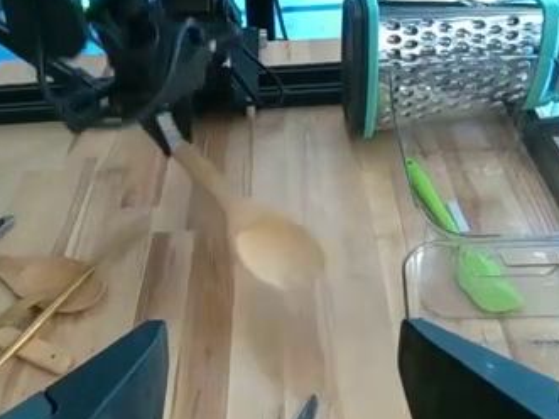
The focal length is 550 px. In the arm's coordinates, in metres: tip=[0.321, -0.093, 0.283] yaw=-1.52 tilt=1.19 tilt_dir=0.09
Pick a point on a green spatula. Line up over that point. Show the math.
Green spatula: at (478, 272)
Where the gripper would land: below the picture
Error right in the picture ~ 0.177 m
Error up in the picture ~ 0.274 m
Picture right, in the arm's axes = (cos(yaw), sin(yaw)) = (cos(-1.52), sin(-1.52)) = (0.051, -0.999)
Picture up, in the arm's axes = (-sin(yaw), cos(yaw)) = (0.999, 0.051)
Move = error right * picture right + error up * picture up = 0.177 * (0.051, -0.999) + 0.274 * (0.999, 0.051) = (0.283, -0.163) m
Target = tip + move = (0.321, -0.093) + (0.283, -0.163) = (0.604, -0.256) m
Distance to move = sqrt(0.283**2 + (-0.163)**2) = 0.327 m
Lined up to begin with (within 0.02 m)? 0.327 >= 0.02, so no
